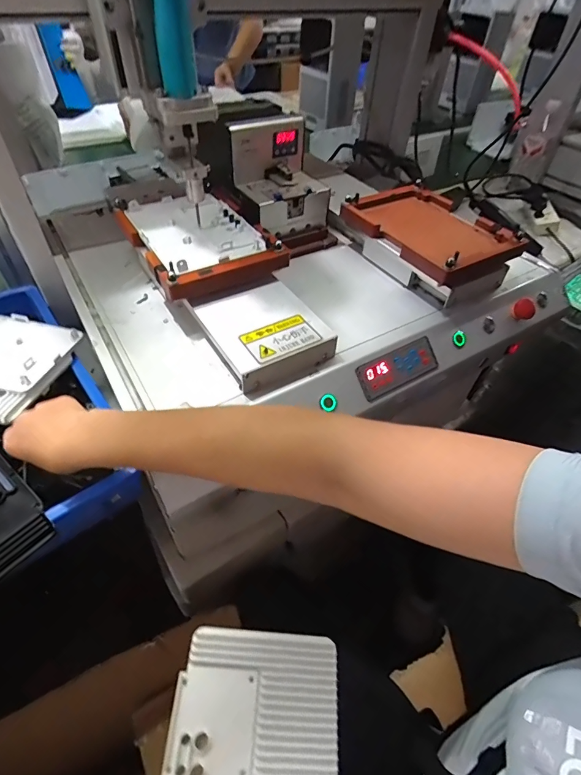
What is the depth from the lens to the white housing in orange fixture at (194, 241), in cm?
52.8
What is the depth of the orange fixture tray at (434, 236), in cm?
59.7
